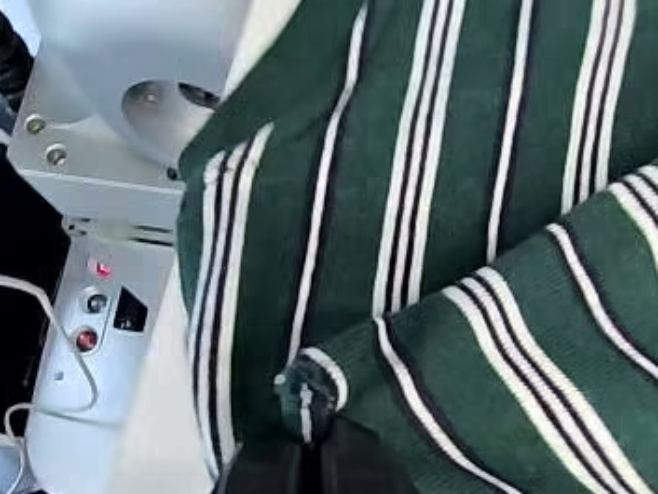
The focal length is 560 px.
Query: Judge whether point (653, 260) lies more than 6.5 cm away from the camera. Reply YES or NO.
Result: YES.
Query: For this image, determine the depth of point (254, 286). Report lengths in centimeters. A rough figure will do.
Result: 12 cm.
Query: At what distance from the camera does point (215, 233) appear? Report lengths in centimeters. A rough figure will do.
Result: 13 cm.
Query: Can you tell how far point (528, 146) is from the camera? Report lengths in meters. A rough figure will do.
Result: 0.15 m.
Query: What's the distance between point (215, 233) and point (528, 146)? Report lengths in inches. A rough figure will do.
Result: 3 in.
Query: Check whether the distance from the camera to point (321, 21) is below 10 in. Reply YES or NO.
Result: YES.
